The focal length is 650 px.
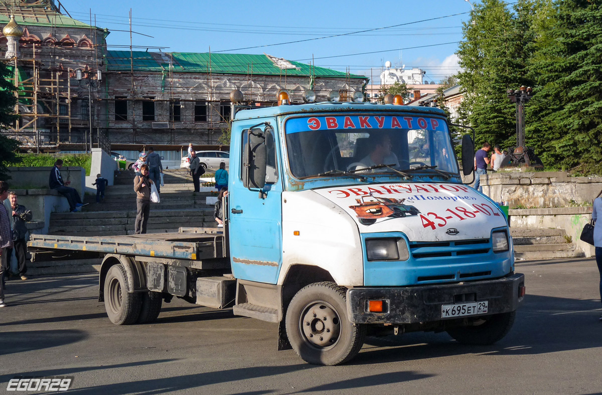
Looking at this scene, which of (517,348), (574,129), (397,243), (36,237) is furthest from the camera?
(574,129)

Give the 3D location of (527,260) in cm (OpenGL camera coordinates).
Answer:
(566, -159, -1631)

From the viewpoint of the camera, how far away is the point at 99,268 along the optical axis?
9.73 meters

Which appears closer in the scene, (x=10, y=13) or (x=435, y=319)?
(x=435, y=319)

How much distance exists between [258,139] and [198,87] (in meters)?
45.5

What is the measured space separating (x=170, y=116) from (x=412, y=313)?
46687 millimetres

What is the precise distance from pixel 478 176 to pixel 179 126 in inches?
1365

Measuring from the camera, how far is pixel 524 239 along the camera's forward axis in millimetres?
17297

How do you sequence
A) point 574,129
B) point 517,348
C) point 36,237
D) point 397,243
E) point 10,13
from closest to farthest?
point 397,243 < point 517,348 < point 36,237 < point 574,129 < point 10,13

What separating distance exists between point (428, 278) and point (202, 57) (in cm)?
5017

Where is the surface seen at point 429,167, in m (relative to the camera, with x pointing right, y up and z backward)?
(1.35, 0.32, -6.83)

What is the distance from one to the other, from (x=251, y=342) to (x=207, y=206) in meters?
15.3

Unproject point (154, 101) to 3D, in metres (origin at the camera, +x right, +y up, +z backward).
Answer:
(-11.12, 7.31, -49.56)

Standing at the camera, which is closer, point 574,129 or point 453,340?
point 453,340

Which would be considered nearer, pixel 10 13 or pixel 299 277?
pixel 299 277

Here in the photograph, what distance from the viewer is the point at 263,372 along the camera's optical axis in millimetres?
5977

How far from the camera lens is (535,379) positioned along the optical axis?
5465 millimetres

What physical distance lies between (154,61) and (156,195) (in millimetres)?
37067

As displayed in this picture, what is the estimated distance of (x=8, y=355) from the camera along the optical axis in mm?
6988

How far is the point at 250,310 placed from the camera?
6727 millimetres

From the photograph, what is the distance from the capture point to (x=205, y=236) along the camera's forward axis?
9.62 metres

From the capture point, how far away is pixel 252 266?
6.79 metres

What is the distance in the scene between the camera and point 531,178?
19188 mm
